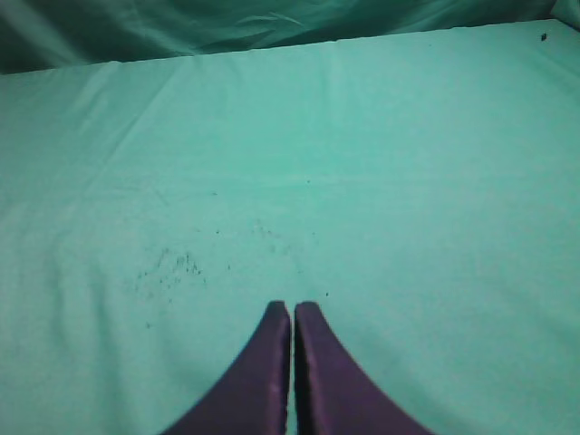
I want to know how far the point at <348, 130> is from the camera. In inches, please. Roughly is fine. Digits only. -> 17
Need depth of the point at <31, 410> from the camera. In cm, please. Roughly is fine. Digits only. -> 25
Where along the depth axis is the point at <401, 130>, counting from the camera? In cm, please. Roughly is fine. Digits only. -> 43
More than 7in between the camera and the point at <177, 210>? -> Yes.
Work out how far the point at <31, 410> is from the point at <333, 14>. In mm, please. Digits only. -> 624
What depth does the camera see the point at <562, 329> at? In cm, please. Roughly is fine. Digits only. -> 25
